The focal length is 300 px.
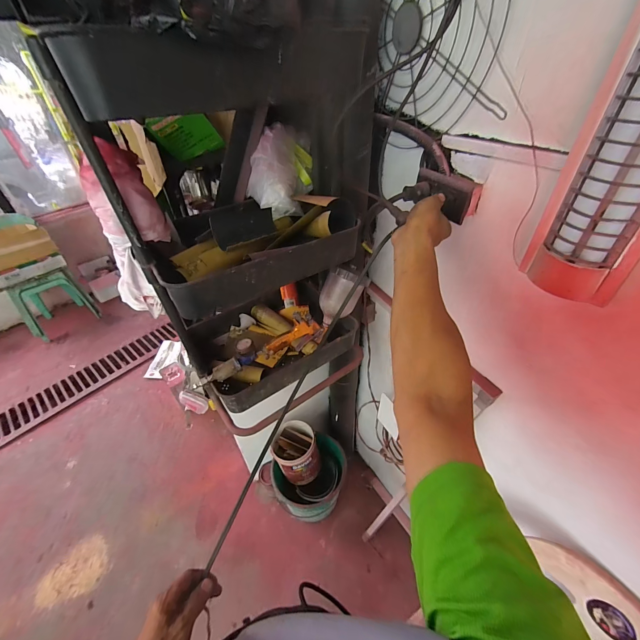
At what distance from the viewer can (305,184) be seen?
682mm

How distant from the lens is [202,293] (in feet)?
1.596

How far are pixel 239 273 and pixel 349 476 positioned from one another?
1.267 m

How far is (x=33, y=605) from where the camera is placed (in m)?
1.135

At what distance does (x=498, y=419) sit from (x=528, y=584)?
57.7 centimetres

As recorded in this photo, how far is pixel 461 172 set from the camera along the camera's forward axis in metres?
0.558

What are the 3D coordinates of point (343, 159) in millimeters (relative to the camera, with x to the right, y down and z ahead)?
(47, -327, 616)

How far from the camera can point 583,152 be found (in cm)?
38.2

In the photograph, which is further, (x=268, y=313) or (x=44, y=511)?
(x=44, y=511)

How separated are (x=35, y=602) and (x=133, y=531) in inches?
13.62

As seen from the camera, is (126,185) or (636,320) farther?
(126,185)

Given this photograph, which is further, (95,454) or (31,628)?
(95,454)

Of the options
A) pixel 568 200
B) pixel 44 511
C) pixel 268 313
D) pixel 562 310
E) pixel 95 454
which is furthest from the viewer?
pixel 95 454

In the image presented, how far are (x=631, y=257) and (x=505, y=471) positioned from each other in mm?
568

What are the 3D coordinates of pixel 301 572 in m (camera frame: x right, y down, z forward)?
(-0.078, 1.031, 1.234)

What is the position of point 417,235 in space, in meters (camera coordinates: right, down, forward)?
(0.138, -0.120, 0.426)

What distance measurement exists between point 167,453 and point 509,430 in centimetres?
157.2

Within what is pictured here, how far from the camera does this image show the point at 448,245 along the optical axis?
629 millimetres

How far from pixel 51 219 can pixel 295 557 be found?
2.543 meters

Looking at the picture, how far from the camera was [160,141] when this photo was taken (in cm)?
68.9

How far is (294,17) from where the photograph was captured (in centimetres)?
36.3

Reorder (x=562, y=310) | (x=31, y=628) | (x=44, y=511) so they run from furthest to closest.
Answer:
1. (x=44, y=511)
2. (x=31, y=628)
3. (x=562, y=310)

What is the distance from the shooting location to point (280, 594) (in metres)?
1.196
